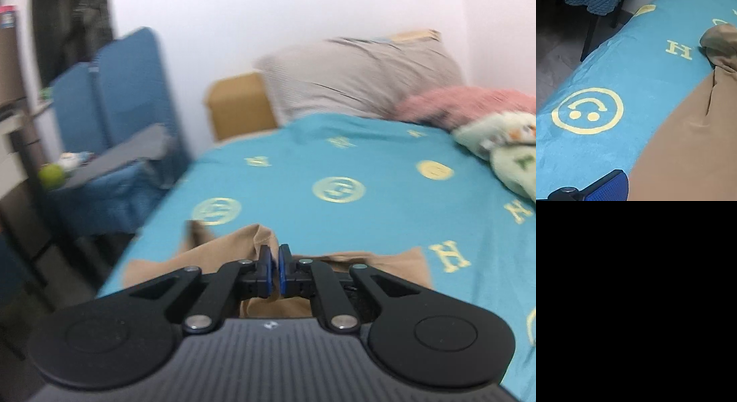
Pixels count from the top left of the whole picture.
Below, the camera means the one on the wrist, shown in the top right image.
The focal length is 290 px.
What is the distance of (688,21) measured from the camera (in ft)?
1.827

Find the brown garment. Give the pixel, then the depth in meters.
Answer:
(725, 144), 0.283 meters

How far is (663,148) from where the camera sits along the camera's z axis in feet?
0.864

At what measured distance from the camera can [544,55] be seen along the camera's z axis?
101.1 cm

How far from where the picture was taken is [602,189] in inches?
4.75

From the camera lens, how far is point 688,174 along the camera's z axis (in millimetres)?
245

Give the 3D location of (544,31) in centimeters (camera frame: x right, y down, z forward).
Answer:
(-39.3, -27.5, 112.2)

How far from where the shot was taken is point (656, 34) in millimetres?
473

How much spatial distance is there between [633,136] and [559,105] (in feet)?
0.295

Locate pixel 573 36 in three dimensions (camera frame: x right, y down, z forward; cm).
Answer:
(-27.2, -26.2, 116.3)

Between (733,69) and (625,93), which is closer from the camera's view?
(625,93)

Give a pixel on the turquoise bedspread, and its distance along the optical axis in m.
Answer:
(545,121), 0.279 m

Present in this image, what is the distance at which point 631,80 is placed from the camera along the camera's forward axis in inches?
13.73

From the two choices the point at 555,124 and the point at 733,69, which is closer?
the point at 555,124

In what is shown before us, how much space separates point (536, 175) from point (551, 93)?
2.280 ft

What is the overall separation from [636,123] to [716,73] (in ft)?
0.540

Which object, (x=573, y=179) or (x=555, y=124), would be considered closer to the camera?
(x=573, y=179)

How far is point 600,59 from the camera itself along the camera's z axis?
395 mm

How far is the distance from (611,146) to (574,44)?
936 mm
